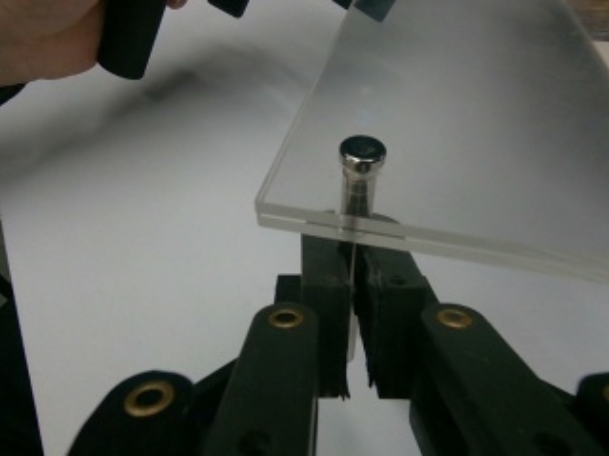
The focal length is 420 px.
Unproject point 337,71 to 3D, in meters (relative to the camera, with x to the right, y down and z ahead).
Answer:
(0.020, -0.092, 0.243)

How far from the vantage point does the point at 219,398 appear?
6.3cm

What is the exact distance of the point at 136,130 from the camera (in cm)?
24.5

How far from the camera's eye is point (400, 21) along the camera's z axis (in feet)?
0.871

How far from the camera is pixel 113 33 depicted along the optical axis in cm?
21.9

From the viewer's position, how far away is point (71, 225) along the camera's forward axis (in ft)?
0.668

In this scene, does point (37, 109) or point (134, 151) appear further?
point (37, 109)

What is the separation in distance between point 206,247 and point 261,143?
0.226 ft

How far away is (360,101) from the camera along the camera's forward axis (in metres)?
0.222

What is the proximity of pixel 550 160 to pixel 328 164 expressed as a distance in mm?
100

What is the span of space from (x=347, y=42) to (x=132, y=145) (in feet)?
0.477

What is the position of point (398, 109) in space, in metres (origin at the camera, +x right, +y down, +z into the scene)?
(0.049, -0.061, 0.213)

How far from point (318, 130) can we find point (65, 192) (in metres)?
0.137

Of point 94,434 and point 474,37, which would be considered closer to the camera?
point 94,434

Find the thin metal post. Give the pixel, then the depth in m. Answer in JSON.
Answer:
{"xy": [356, 204], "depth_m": 0.089}

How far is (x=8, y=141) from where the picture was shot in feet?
0.835

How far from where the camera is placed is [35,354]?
0.165 metres

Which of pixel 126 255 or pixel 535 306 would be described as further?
pixel 126 255
